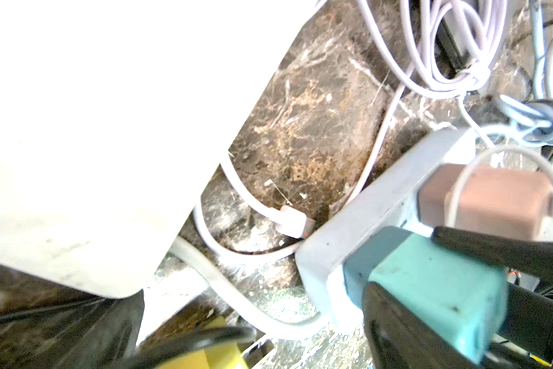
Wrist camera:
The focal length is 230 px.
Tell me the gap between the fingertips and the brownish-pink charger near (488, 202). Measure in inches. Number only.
4.7
